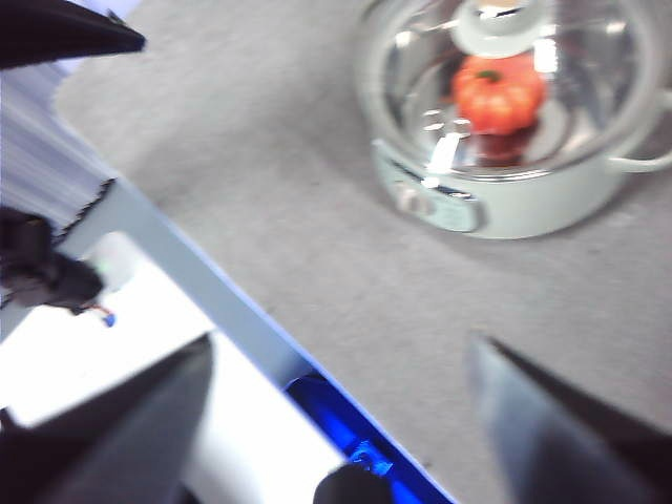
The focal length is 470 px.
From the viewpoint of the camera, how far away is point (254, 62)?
64.7 centimetres

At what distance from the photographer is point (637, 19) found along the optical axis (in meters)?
0.37

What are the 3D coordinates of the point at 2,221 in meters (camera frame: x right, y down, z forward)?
(-0.297, -0.026, 0.413)

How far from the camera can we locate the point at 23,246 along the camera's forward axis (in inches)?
17.15

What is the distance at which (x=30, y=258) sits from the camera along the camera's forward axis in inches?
17.18

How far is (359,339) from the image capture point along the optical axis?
1.544ft

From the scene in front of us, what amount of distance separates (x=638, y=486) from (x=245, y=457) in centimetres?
44.6

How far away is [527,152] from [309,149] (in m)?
0.25

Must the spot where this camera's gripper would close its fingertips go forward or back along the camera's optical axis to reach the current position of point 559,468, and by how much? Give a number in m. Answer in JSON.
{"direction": "back", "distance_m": 0.046}

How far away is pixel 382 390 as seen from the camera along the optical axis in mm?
447

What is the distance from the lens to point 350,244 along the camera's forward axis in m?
0.51

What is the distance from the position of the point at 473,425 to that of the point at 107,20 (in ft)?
1.29

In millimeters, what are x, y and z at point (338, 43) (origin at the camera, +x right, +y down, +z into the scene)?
(-8, -270, 619)

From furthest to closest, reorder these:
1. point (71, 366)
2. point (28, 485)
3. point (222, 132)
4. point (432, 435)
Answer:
point (222, 132) > point (71, 366) > point (432, 435) > point (28, 485)

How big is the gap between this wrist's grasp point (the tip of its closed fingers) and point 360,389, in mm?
336

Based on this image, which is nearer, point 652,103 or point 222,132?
point 652,103

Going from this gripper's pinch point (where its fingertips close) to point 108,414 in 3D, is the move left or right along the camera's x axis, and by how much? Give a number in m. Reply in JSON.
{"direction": "left", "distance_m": 0.041}

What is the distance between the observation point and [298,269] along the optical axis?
0.52 meters

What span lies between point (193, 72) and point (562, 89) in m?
0.48

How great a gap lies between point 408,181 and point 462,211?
0.05 m

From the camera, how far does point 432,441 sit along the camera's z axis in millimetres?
420

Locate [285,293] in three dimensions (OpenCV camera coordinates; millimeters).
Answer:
(-64, 47, 511)

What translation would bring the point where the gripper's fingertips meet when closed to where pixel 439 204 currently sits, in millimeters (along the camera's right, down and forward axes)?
(81, -65, 267)

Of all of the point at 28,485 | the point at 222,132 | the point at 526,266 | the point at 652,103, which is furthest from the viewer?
the point at 222,132

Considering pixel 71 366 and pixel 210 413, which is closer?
pixel 210 413

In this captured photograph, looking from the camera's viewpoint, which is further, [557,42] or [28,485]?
[557,42]

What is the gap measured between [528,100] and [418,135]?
11.6cm
